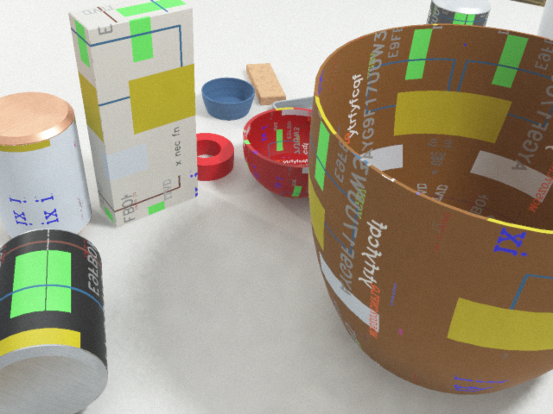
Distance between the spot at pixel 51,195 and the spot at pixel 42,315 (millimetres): 142
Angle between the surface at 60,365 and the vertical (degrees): 0
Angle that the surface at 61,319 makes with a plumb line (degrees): 66
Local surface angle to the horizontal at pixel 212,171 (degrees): 90
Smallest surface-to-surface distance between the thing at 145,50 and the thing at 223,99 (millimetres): 111
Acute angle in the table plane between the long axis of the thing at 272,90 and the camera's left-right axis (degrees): 77
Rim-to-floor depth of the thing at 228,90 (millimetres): 23
